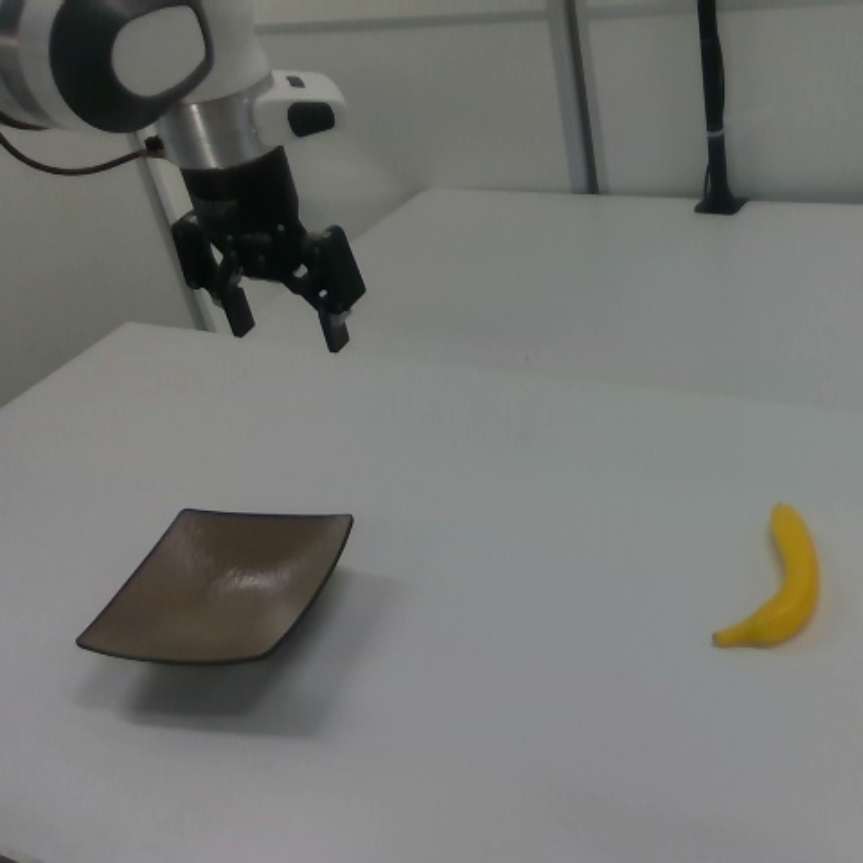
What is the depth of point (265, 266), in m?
0.82
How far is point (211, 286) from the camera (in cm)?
88.0
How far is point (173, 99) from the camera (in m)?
0.68
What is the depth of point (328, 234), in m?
0.81
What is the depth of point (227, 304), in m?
0.88
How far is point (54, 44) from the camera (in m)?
0.61
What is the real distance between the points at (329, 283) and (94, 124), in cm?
21.2
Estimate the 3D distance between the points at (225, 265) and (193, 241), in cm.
3.6
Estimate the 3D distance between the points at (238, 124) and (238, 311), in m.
0.19
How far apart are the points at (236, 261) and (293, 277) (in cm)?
4.7
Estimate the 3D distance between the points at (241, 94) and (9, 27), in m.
0.15
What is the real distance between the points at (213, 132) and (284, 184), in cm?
7.2
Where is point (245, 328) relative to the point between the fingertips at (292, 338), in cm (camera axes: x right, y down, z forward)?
-4.2, -1.0, 1.1
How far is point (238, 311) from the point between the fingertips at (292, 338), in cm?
4.9
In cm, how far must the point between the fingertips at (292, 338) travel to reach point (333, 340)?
5.1
